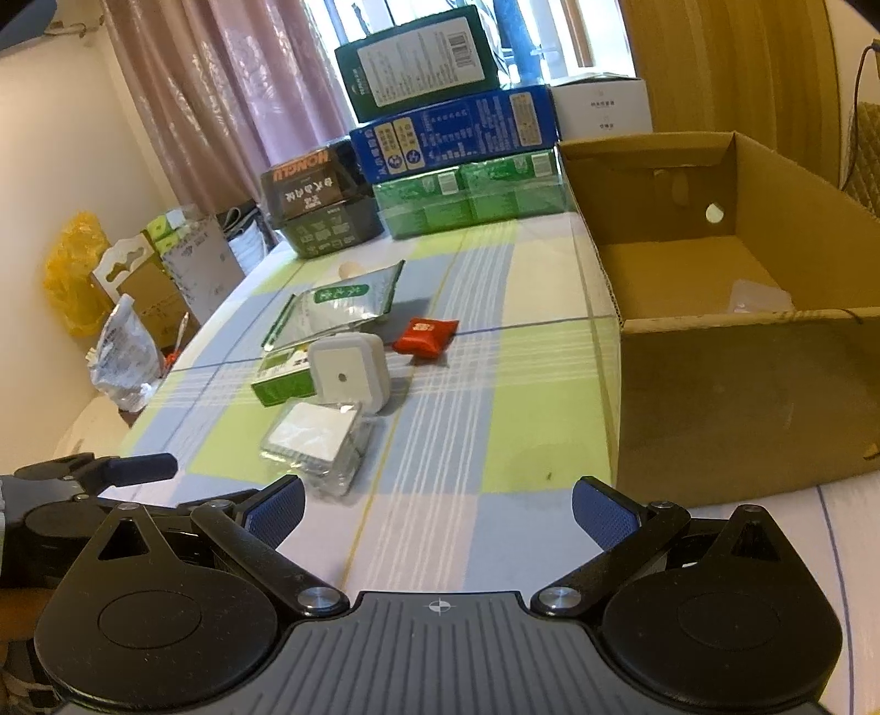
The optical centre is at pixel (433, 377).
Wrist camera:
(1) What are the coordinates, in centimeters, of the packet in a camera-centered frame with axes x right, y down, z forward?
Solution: -8.5, 4.2, 28.0
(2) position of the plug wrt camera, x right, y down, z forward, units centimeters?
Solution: -7.2, -0.1, 33.1
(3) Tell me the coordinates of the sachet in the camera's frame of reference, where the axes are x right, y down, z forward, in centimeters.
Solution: -1.2, -4.0, 36.8
